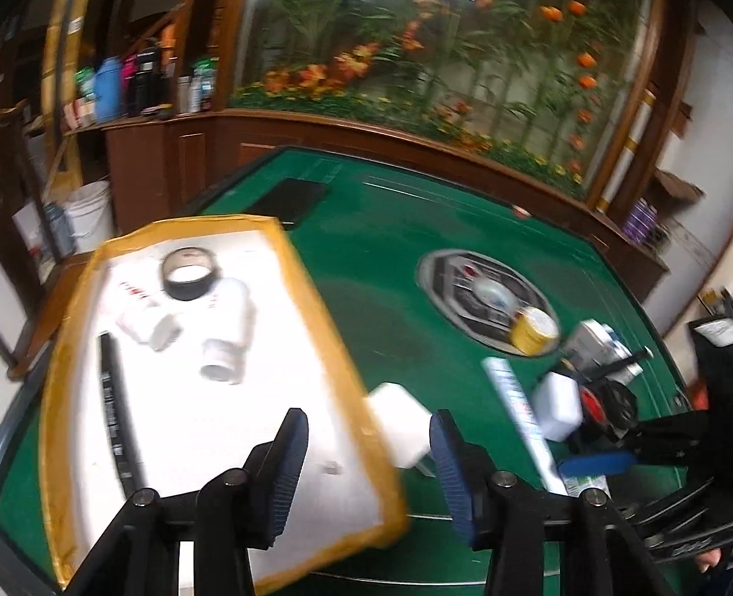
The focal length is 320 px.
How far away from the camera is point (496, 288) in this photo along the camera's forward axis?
0.390 meters

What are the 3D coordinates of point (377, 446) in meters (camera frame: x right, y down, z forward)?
(0.006, 0.075, 0.149)

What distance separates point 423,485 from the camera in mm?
180

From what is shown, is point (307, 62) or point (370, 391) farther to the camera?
point (307, 62)

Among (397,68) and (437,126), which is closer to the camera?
(397,68)

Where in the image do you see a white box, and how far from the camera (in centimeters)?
(560, 406), 21.0 centimeters

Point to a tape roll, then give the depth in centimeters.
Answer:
(190,275), 26.3 centimeters

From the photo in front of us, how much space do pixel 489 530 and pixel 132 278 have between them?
1.050 feet

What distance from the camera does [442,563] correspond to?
139 millimetres

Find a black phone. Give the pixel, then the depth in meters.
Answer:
[295,198], 0.442 meters

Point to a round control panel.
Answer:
(482, 292)

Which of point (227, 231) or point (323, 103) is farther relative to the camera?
point (323, 103)

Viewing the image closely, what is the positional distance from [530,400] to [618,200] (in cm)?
170.3

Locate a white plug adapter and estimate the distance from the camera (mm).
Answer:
(402, 424), 189 mm

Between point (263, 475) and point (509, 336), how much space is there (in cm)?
30.8

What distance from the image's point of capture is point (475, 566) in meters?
0.138

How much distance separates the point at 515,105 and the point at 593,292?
1.110 metres

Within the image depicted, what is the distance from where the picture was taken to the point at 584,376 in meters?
0.270

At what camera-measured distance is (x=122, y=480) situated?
0.395 ft

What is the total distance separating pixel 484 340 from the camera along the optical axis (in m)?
0.306

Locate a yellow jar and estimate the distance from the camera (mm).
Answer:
[532,331], 288 mm

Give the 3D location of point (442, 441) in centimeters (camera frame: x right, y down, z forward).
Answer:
(2.5, 4.7, 9.5)

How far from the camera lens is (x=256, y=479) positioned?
0.071 meters
